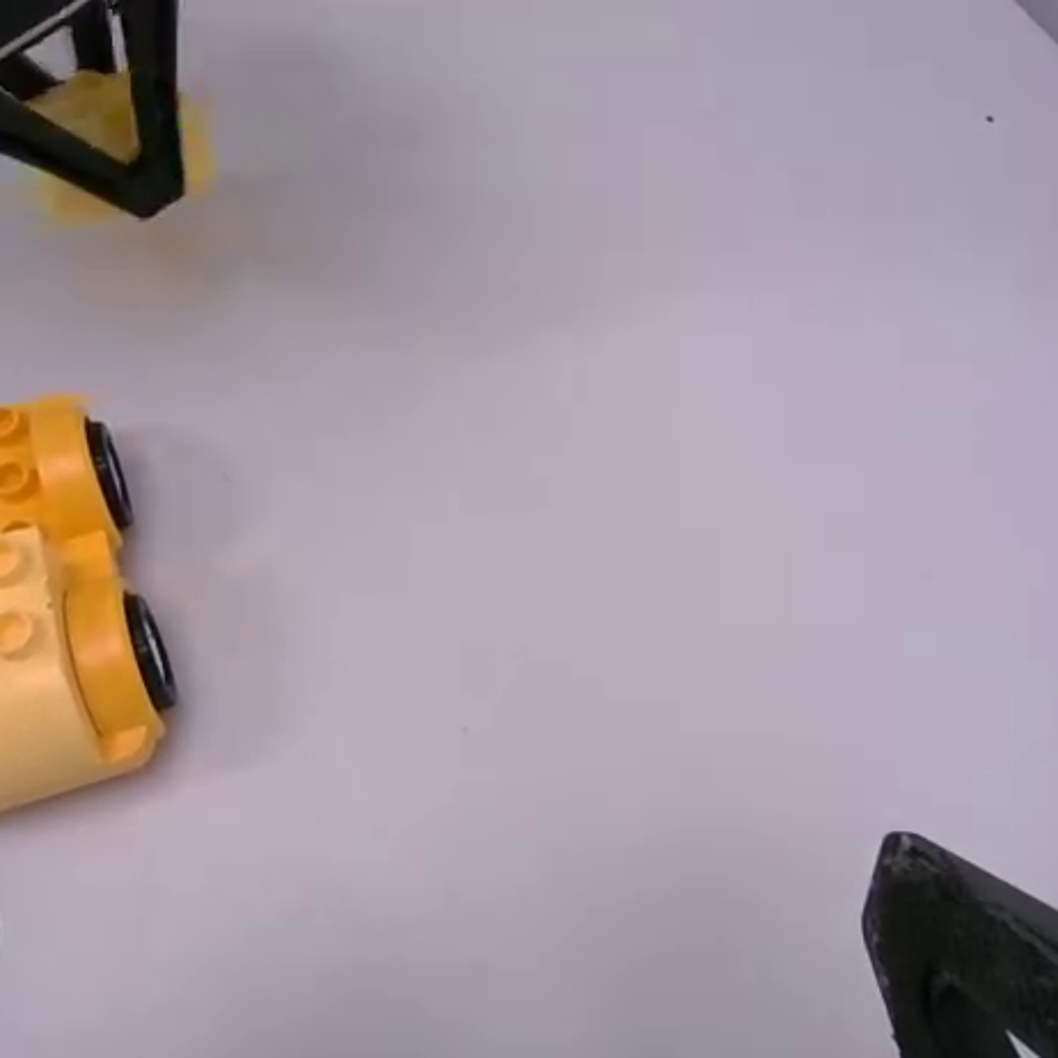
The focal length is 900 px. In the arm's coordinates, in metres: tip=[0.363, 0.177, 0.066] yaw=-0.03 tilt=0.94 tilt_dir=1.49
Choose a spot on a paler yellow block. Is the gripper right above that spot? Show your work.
Paler yellow block: at (14, 685)
Where the gripper would land: (402, 959)
Error right in the picture ≈ -0.074 m
Error up in the picture ≈ 0.045 m
Picture right, in the arm's axes = (cos(yaw), sin(yaw)) = (cos(-0.03), sin(-0.03)) = (1.000, -0.030)
Picture up, in the arm's axes = (-sin(yaw), cos(yaw)) = (0.030, 1.000)
Move = error right × picture right + error up × picture up = -0.074 × (1.000, -0.030) + 0.045 × (0.030, 1.000) = (-0.073, 0.047) m
New position = tip + move = (0.363, 0.177) + (-0.073, 0.047) = (0.290, 0.224) m
Length of the move = √((-0.073)² + 0.047²) = 0.087 m
Lined up (within 0.02 m)? 0.087 ≥ 0.02, so no
